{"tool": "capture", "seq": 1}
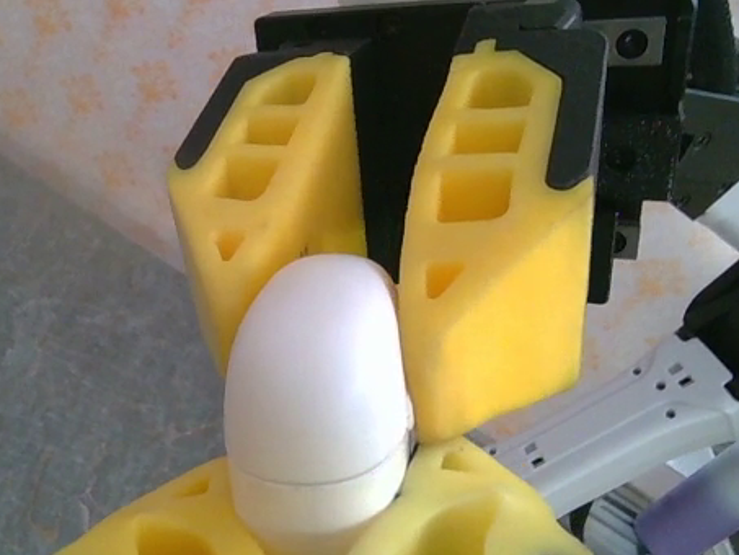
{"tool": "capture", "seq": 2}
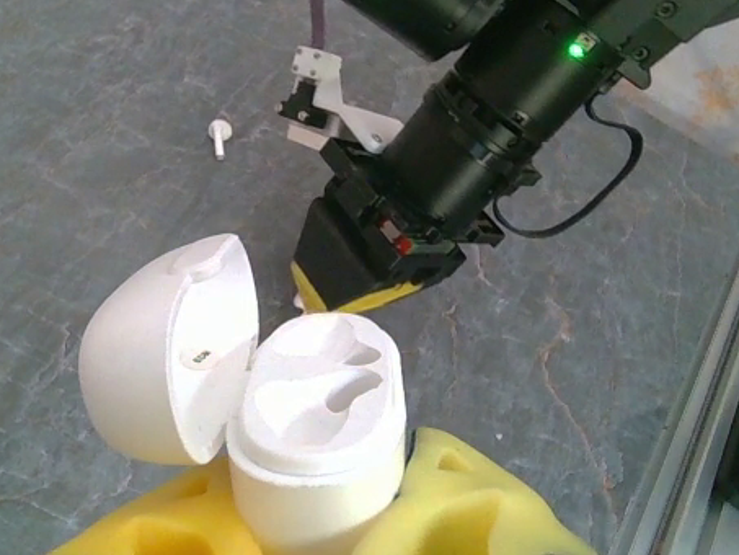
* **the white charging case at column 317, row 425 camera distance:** 7.7 centimeters
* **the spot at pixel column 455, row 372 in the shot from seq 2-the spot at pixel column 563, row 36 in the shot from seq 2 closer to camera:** the spot at pixel column 563, row 36 in the shot from seq 2
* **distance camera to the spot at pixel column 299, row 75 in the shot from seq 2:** 33.8 centimeters
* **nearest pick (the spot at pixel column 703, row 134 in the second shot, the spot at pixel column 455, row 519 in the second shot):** the spot at pixel column 455, row 519 in the second shot
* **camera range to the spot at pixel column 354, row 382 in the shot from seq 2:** 8.3 centimeters
